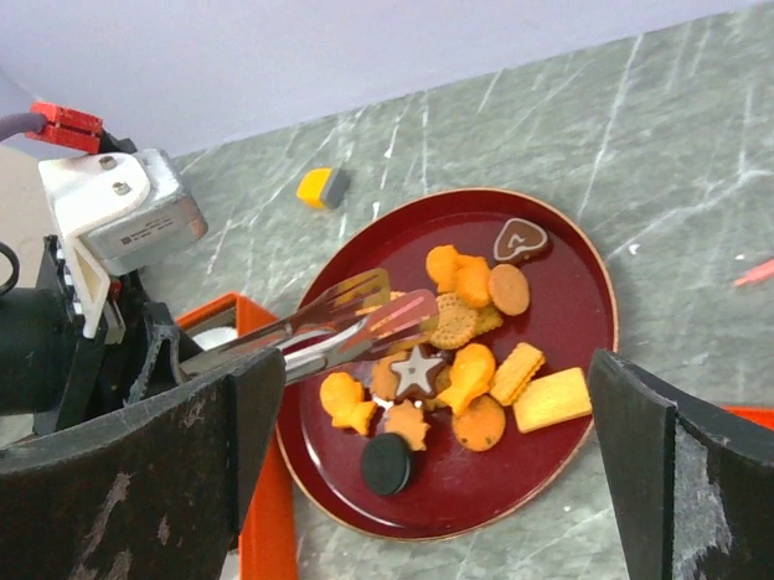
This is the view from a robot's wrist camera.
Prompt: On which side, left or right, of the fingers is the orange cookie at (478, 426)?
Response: Right, judging by the image.

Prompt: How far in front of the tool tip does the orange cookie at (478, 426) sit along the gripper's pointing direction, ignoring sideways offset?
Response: 100 mm in the pointing direction.

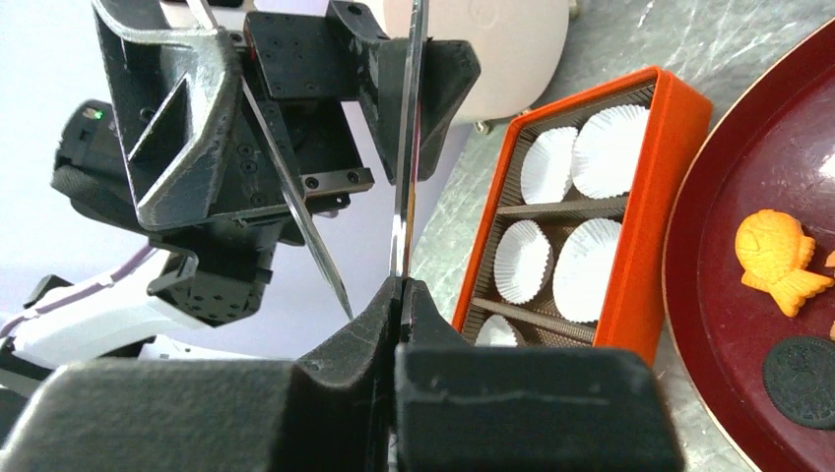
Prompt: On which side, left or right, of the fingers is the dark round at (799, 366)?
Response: Right, judging by the image.

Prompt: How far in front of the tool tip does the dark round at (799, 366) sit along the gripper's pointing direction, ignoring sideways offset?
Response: 7 mm in the pointing direction.

